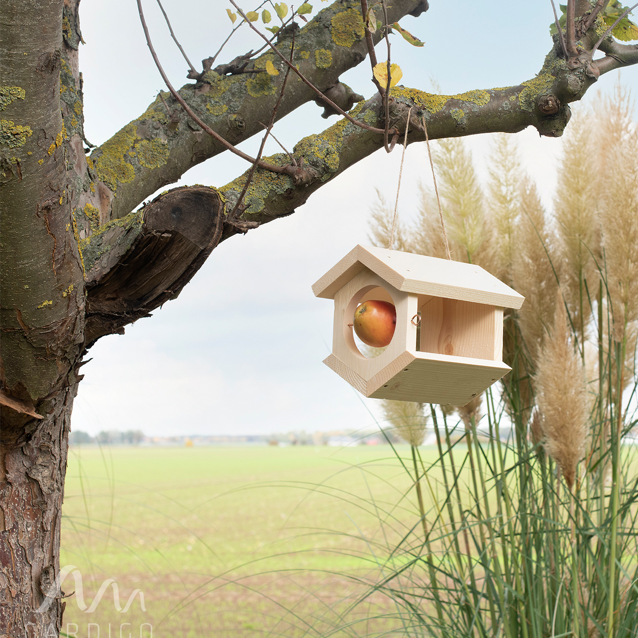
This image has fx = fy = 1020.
Taking depth into account, what's the distance between the thin twig at x=266, y=131 and the pampas grass plume at x=625, y=216? Reply in plain English. Answer: The distance separating the thin twig at x=266, y=131 and the pampas grass plume at x=625, y=216 is roughly 0.82 meters.
The pampas grass plume at x=625, y=216 or the peaked roof at x=418, y=276, which one's closer? Reply in plain English. Answer: In the comparison between the peaked roof at x=418, y=276 and the pampas grass plume at x=625, y=216, the closer to the camera is the peaked roof.
If you measured from the camera, would the surface at x=5, y=23 or the red and yellow apple at x=375, y=323 be closer? Reply in plain English. Answer: Weighing the surface at x=5, y=23 against the red and yellow apple at x=375, y=323 for camera distance, the nearer is the surface at x=5, y=23.
Compare the depth of the thin twig at x=266, y=131 and the surface at x=413, y=466; which is closer to the camera? Reply in plain English. Answer: When the thin twig at x=266, y=131 and the surface at x=413, y=466 are compared by distance to the camera, the closer is the thin twig at x=266, y=131.
Assess if the surface at x=36, y=101 is at a larger distance from the camera than the surface at x=594, y=24. Answer: No.
